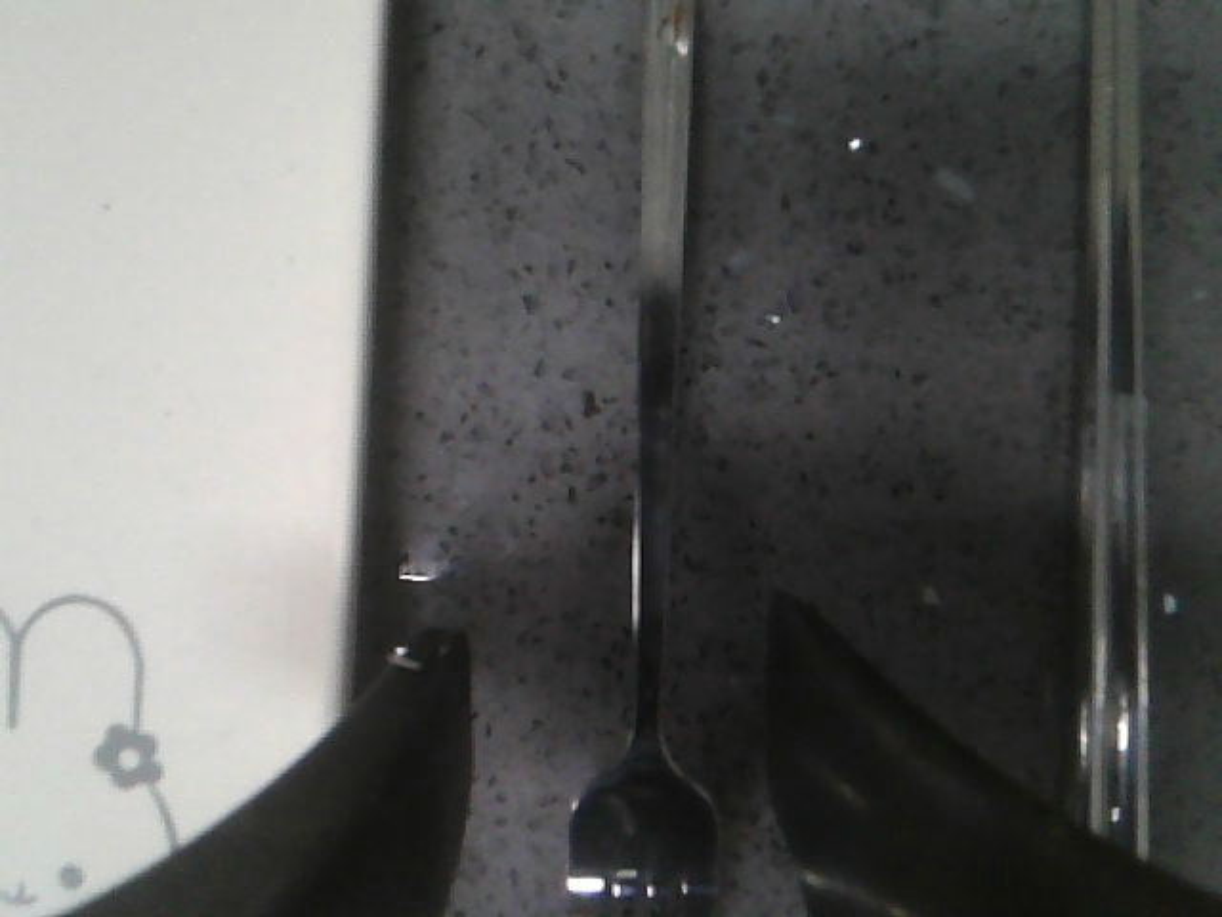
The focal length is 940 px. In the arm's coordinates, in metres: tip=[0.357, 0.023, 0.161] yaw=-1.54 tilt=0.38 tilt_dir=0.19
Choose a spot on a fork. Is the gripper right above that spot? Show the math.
Fork: pixel (642, 830)
Going straight down, the gripper lands at: (644, 625)
Offset right in the picture: about -0.001 m
Offset up in the picture: about -0.032 m
Picture right, in the arm's axes = (cos(yaw), sin(yaw)) = (cos(-1.54), sin(-1.54)) = (0.031, -1.000)
Picture up, in the arm's axes = (-sin(yaw), cos(yaw)) = (1.000, 0.031)
Move = offset right * picture right + offset up * picture up = -0.001 * (0.031, -1.000) + (-0.032) * (1.000, 0.031) = (-0.032, 0.000) m
Target = tip + move = (0.357, 0.023) + (-0.032, 0.000) = (0.325, 0.023) m
Length of the move = sqrt((-0.032)^2 + 0.000^2) = 0.032 m
Lined up (within 0.02 m)? 0.032 >= 0.02, so no
